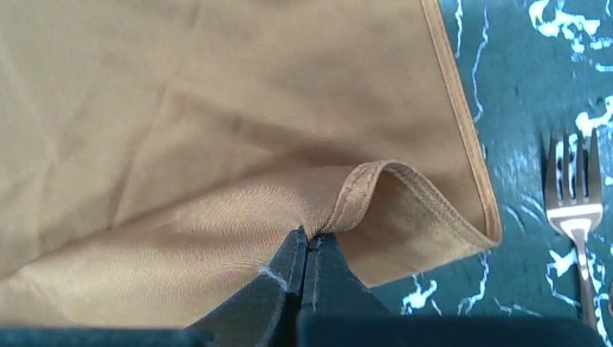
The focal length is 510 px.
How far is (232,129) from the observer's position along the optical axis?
28.4 centimetres

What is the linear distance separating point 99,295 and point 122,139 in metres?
0.092

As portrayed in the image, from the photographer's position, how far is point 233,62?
0.896ft

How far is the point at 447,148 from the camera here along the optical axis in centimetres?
25.8

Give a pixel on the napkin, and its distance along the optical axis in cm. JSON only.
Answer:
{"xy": [188, 69], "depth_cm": 28.0}

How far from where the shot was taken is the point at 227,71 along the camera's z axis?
0.275 metres

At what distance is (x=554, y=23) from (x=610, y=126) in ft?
0.184

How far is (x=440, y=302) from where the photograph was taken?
0.934 ft

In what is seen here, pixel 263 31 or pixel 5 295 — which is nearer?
pixel 263 31

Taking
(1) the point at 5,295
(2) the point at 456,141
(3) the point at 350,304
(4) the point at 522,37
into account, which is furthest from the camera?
(1) the point at 5,295

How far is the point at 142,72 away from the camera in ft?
0.943

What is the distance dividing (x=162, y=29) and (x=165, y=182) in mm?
87

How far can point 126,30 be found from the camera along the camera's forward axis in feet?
0.928

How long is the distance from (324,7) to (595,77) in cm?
13.3

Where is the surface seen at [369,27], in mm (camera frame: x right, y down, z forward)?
(31, -71, 251)

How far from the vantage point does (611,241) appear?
0.251m

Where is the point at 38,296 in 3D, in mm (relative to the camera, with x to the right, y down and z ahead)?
(-169, 78, 332)

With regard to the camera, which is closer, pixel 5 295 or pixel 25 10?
pixel 25 10
